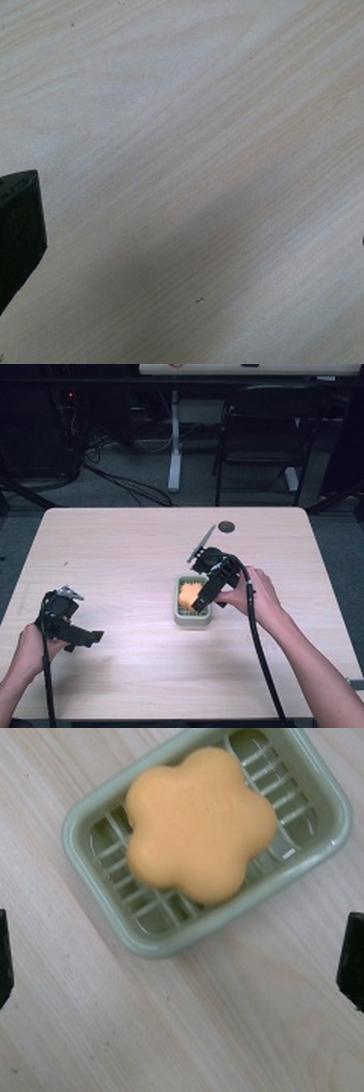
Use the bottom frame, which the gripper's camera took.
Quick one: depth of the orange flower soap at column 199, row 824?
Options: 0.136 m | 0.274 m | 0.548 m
0.136 m
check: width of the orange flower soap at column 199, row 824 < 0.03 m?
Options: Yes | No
No
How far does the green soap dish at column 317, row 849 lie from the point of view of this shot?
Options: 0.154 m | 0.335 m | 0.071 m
0.154 m
